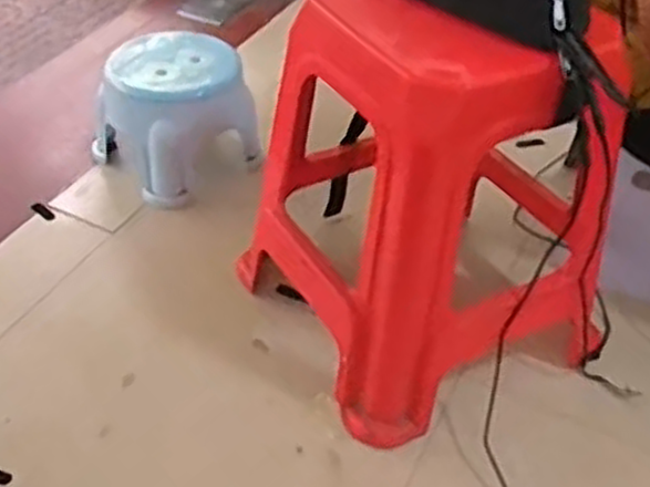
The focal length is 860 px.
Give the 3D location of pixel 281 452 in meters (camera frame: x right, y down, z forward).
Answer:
(-0.054, 0.255, 1.067)

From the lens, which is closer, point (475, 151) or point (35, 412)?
point (475, 151)

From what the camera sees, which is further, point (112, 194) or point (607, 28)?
point (112, 194)

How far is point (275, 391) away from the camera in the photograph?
1.13 m

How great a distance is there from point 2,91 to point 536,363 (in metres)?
1.09

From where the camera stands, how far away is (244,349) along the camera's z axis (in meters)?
1.18

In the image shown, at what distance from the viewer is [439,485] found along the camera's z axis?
104.1 centimetres

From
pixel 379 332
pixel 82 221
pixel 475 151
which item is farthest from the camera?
pixel 82 221

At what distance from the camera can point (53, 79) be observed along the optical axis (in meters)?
1.64

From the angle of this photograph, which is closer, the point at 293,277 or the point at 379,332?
the point at 379,332

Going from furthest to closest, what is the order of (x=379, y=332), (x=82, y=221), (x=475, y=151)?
(x=82, y=221), (x=379, y=332), (x=475, y=151)

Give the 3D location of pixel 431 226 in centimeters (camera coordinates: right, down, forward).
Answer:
(11.5, -1.9, 95.2)

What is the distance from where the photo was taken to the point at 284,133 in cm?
109.6

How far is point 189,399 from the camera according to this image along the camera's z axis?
3.645ft

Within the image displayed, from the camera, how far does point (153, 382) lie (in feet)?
3.69

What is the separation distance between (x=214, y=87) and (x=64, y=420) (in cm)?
57.2

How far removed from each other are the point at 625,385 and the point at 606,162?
0.36m

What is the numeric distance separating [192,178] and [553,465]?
28.45 inches

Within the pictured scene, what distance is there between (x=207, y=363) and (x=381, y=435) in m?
0.25

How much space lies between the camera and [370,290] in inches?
39.58

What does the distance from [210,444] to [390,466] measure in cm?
21.9

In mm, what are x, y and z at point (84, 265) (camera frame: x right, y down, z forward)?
(-362, 33, 1271)

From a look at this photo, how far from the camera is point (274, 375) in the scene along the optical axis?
3.764 feet
